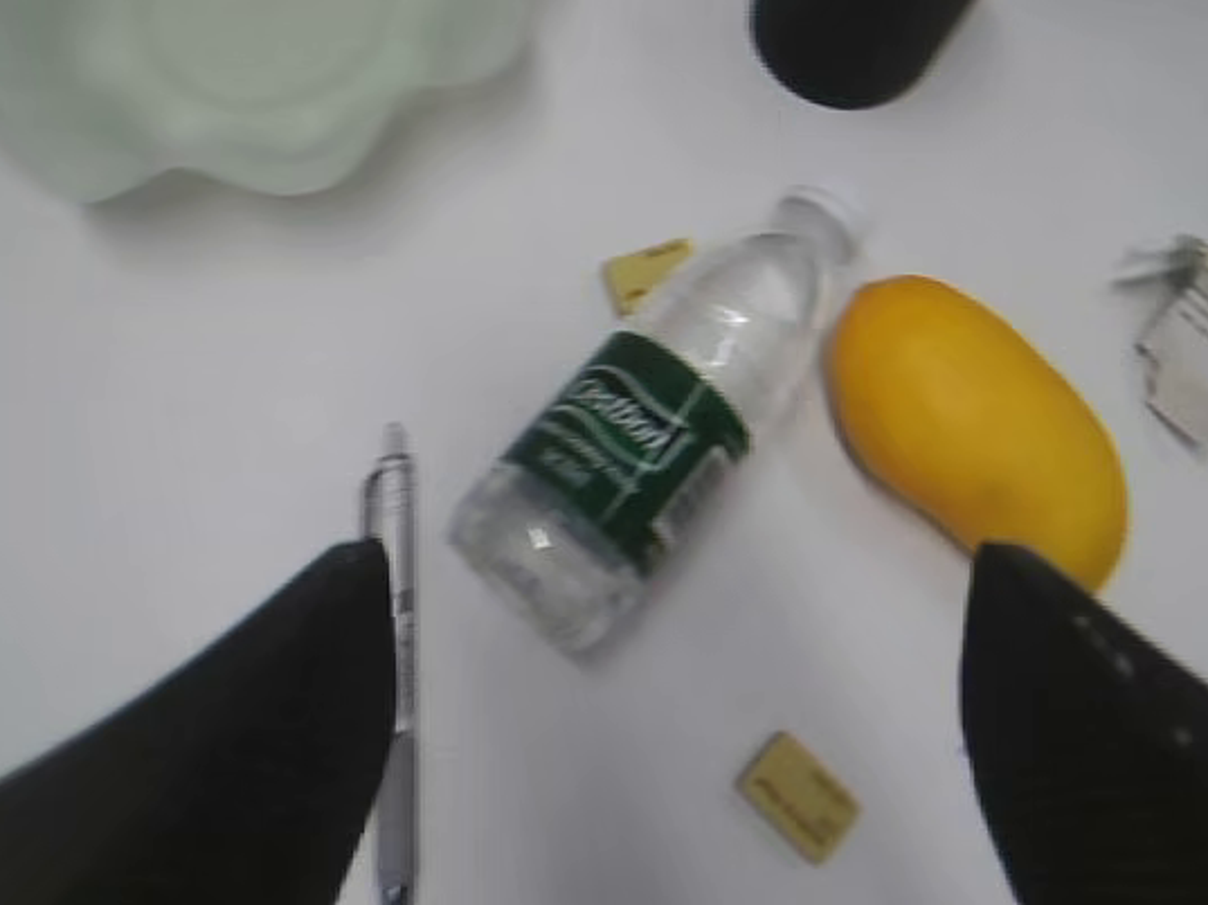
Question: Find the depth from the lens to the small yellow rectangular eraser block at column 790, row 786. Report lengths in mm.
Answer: 335 millimetres.

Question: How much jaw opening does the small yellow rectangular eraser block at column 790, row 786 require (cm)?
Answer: 2.3 centimetres.

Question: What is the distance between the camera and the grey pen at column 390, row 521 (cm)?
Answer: 34.8 centimetres.

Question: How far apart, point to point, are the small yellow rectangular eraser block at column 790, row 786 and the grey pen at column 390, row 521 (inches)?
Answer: 5.8 inches.

